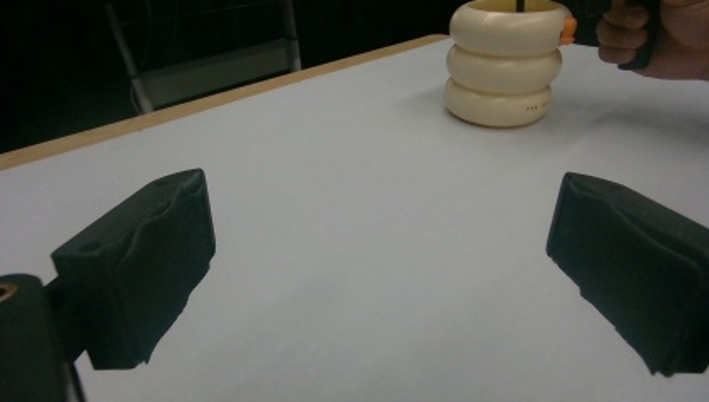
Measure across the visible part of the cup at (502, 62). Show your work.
True size ≈ 9.9 cm
Edge pixels: (447, 59), (560, 66)
Size in pixels = √((560 - 447)² + (66 - 59)²) = 113 px
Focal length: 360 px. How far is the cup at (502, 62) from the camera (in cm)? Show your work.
Depth = focal length · true size / size in pixels = 360 · 9.9 / 113 = 31.5 cm
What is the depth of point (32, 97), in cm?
152.4
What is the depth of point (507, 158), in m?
0.30
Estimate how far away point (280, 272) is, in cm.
21.2
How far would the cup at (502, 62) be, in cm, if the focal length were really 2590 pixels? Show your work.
Depth = focal length · true size / size in pixels = 2590 · 9.9 / 113 = 226.9 cm
